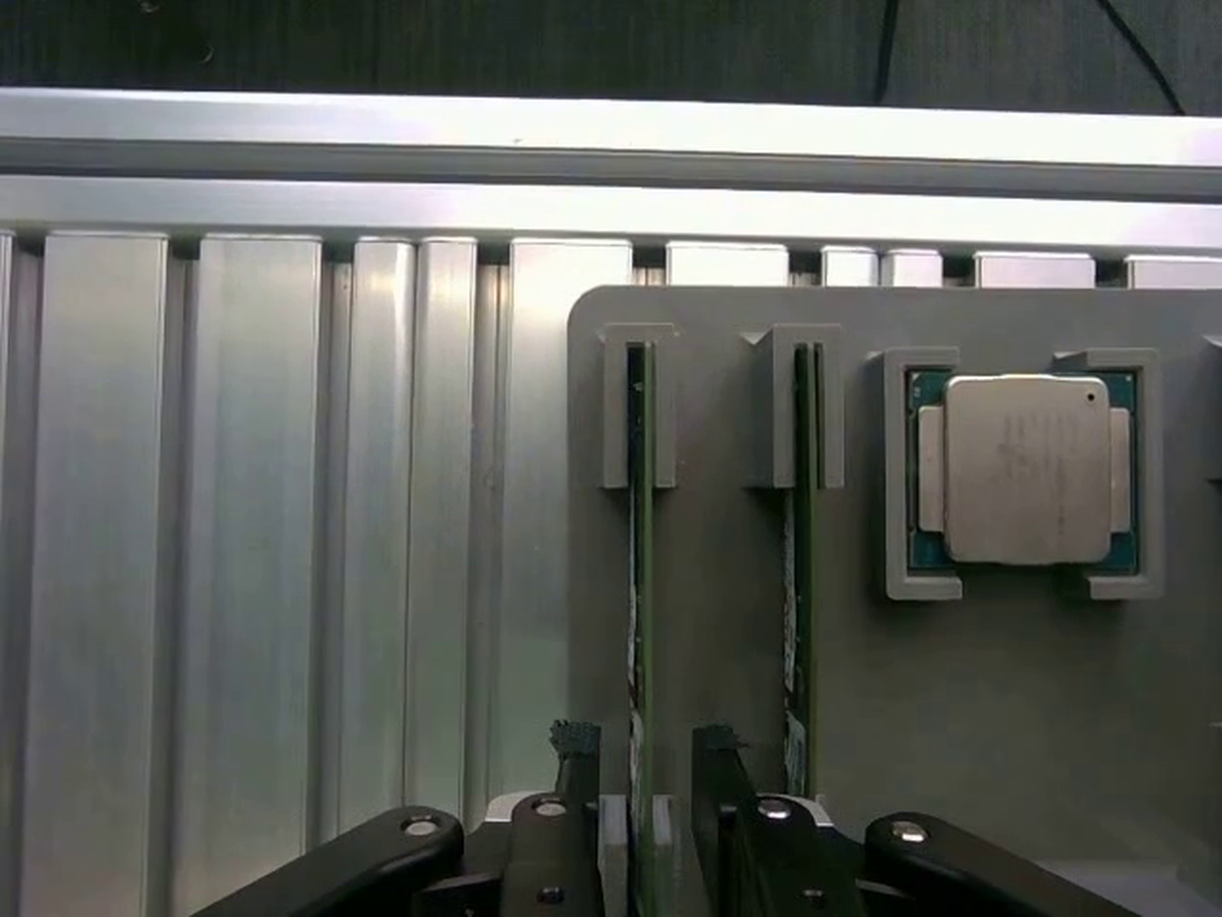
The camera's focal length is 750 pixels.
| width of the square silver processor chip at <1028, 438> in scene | 3.8 cm |
